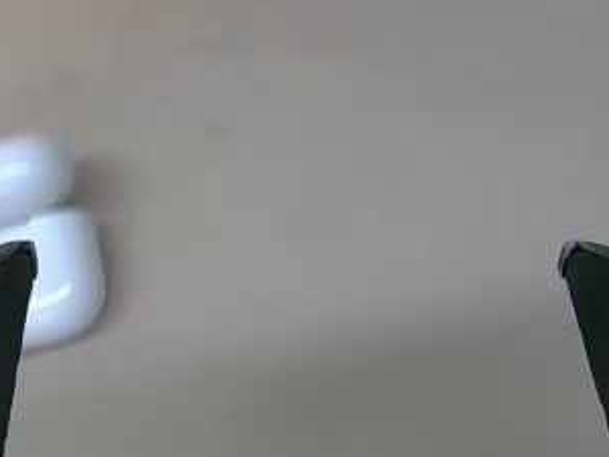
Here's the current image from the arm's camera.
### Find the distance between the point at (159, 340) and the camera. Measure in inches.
7.5 in

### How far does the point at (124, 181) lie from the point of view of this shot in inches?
8.4 in

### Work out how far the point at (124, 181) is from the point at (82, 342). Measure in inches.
1.8 in

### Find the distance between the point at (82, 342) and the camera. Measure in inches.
7.6 in

